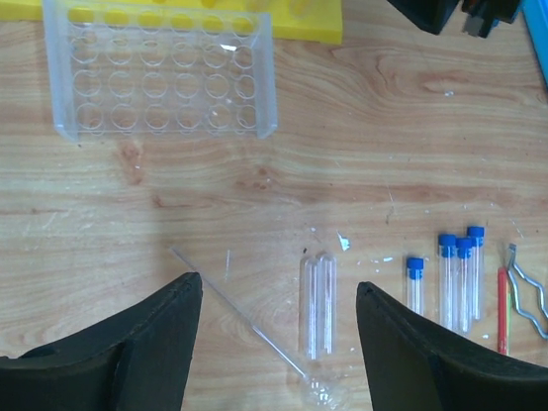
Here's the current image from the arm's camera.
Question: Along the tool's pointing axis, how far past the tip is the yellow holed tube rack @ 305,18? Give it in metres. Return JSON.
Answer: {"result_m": 0.218}

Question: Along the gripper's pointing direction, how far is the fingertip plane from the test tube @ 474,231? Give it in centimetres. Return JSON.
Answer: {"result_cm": 14.0}

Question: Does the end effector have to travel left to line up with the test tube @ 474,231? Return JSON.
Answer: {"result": false}

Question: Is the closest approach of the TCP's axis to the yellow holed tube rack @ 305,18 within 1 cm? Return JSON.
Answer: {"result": false}

